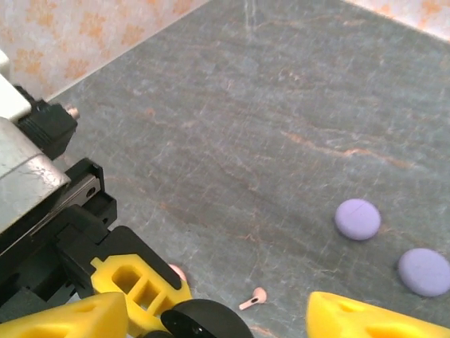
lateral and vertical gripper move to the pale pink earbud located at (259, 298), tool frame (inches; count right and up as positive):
(1.8, -7.1)
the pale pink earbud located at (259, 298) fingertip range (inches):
10.2
